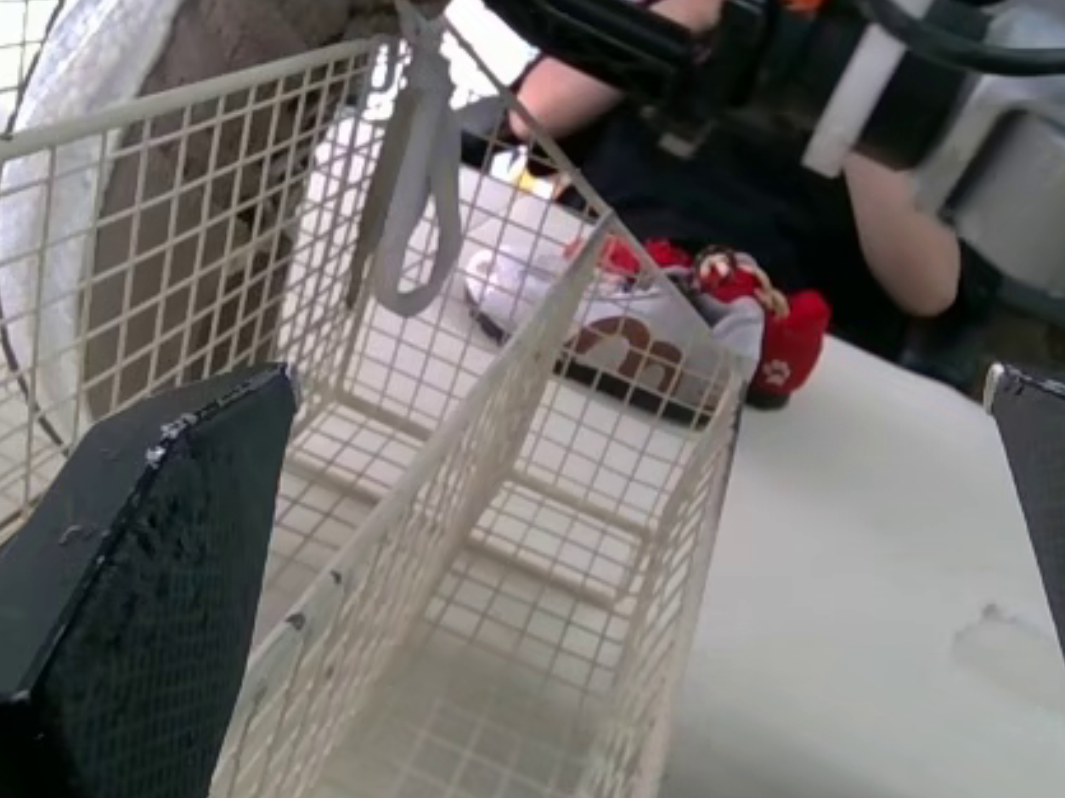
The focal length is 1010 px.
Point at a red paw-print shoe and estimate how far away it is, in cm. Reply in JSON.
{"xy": [727, 274], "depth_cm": 58.5}
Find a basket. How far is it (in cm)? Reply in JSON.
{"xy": [442, 753], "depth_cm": 30.4}
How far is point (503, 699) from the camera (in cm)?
33.1
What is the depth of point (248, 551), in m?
0.087
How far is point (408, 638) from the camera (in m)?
0.338
